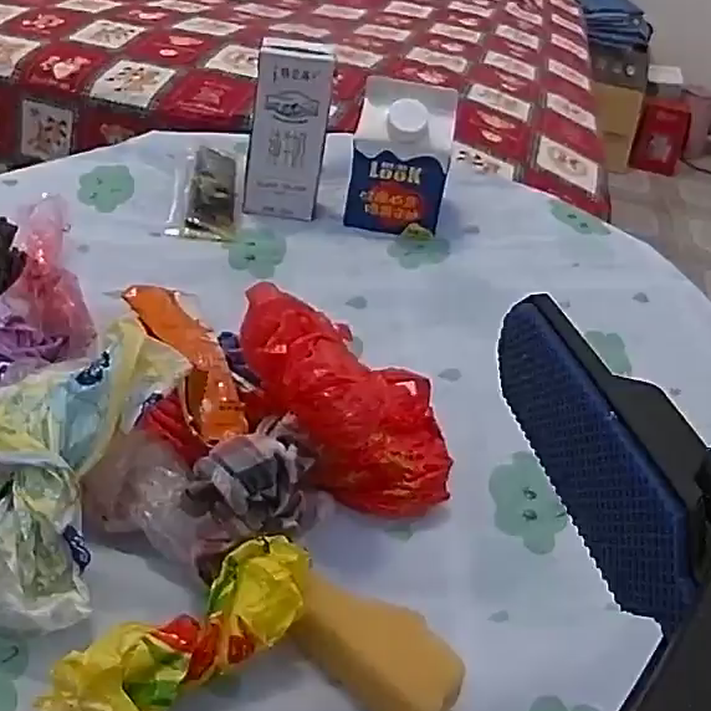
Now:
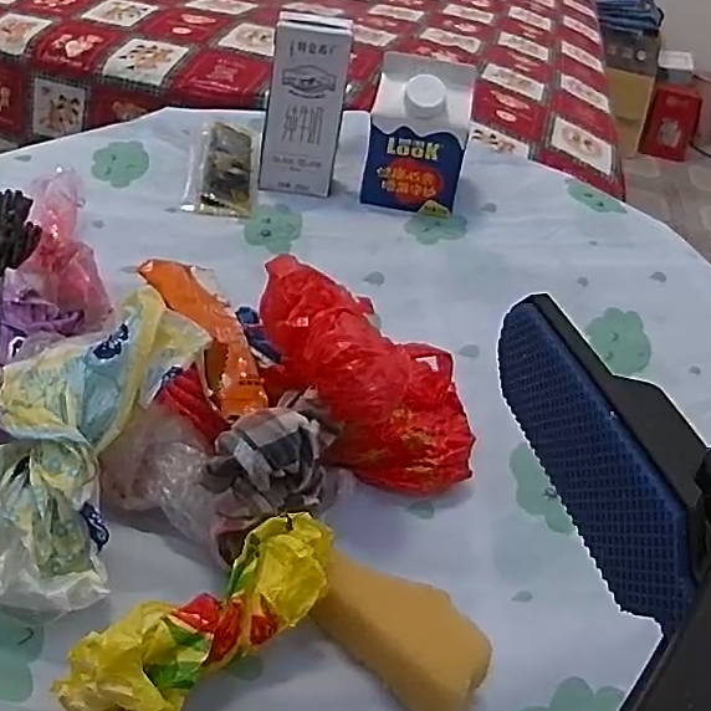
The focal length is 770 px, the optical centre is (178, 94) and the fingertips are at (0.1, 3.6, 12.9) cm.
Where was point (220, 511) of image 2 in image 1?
[200, 533]
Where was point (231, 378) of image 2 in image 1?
[212, 403]
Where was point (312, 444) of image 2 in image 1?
[289, 469]
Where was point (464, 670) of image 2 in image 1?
[437, 689]
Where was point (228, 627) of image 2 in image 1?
[205, 646]
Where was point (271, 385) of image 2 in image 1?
[251, 410]
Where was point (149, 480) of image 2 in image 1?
[131, 503]
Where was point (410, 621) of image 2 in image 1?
[386, 641]
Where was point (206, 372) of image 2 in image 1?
[187, 397]
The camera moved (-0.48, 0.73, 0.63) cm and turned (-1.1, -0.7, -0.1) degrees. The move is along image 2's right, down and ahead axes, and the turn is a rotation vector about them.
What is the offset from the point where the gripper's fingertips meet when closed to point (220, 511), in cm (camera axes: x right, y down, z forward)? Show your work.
Match in image 1: (200, 533)
Lens distortion: too large to triangulate
Depth by eye ≈ 25.4 cm
Right of the camera ≈ 1.5 cm
Down from the camera ≈ 15.4 cm
From the fingertips = (right, down, depth) - fingertips = (1.5, 15.4, 25.4) - (0.1, 3.6, 12.9) = (1.4, 11.8, 12.5) cm
Would the fingertips close on that exact spot? no
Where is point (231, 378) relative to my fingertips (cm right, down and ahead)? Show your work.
Match in image 1: (212, 403)
Lens distortion: too large to triangulate
Depth by eye ≈ 32.9 cm
Right of the camera ≈ 2.4 cm
Down from the camera ≈ 12.8 cm
From the fingertips = (right, down, depth) - fingertips = (2.4, 12.8, 32.9) - (0.1, 3.6, 12.9) = (2.3, 9.2, 20.0) cm
Would the fingertips close on that exact spot? no
